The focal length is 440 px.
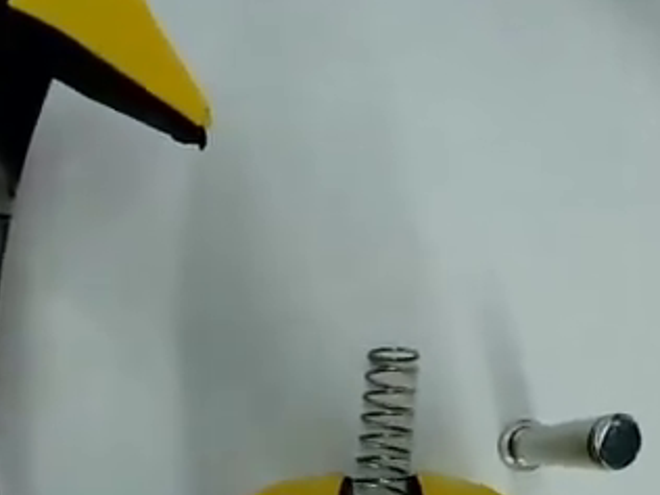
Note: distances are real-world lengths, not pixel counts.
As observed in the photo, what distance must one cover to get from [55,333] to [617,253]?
218mm

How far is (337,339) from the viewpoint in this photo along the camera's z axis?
138mm

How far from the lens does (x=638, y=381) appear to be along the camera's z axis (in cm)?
12.2

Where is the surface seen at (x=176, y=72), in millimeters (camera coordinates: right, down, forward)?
(-27, -30, 69)

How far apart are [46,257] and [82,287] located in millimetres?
27

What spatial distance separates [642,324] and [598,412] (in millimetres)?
39

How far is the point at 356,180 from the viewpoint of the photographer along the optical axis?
0.164 meters

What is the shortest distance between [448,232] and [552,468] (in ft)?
0.289

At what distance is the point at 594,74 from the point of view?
0.187 m

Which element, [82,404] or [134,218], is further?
[134,218]

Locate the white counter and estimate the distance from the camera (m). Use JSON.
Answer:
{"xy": [556, 105], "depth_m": 0.177}

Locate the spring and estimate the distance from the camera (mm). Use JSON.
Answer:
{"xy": [387, 406], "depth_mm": 122}

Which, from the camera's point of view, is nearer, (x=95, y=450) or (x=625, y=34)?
(x=95, y=450)

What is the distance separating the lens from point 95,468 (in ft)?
0.403

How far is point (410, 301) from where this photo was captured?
14.2 cm

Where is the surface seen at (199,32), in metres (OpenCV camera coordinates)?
(-0.073, -0.118, 0.216)

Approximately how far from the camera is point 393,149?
16.9 cm

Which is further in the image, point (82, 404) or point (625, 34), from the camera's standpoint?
point (625, 34)

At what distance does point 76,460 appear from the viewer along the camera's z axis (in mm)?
124
